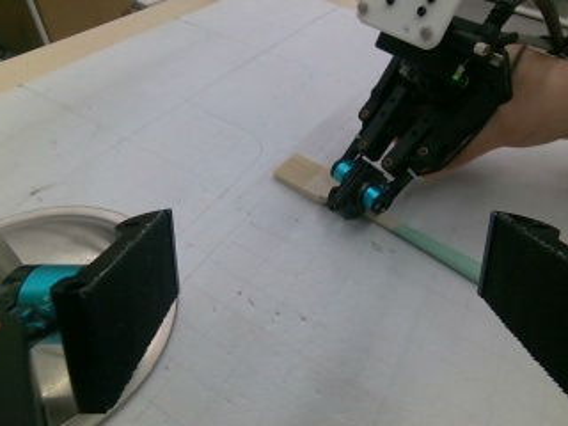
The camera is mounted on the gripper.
### is the spot at <245, 405> further away than 40 centimetres from cam
no

### At what distance from the camera does the spot at <528, 244> appear in cm?
8.0 centimetres

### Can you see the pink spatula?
no

### Give the 3D distance separating the spot at <36, 274> and the spatula @ <410, 235>. (Unit: cm)
22.9 centimetres

